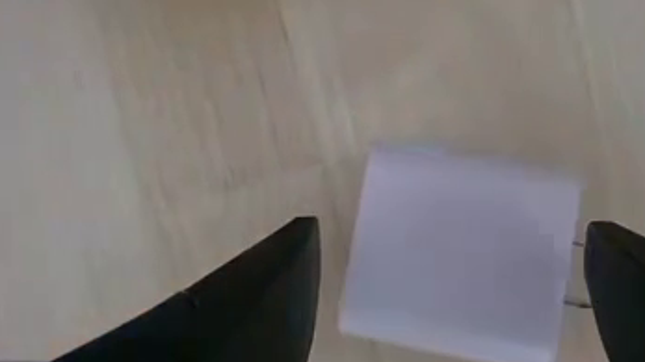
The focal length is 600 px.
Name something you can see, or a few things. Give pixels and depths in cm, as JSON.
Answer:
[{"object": "table", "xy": [6, 82], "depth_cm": 16.1}]

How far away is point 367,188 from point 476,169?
2.2cm

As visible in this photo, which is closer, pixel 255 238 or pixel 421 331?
pixel 421 331

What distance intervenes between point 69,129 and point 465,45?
0.333ft

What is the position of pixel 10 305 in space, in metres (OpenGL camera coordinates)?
(-0.076, -0.030, -0.158)

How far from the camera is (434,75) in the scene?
0.474 ft

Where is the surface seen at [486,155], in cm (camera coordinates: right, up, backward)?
(3.9, 0.6, -14.2)

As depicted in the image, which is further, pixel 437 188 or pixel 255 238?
pixel 255 238

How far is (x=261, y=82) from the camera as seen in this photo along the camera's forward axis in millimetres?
151

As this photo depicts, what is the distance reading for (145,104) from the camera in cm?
15.5

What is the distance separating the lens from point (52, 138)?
0.519 ft

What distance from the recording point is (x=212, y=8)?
0.504 feet

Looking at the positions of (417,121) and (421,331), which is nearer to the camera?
(421,331)

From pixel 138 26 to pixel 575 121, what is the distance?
11.2 centimetres

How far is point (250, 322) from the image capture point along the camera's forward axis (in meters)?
0.07

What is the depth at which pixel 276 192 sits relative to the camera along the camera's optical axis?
14.9 centimetres

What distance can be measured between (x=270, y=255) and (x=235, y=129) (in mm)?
67

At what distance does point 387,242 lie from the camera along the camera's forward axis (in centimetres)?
12.0
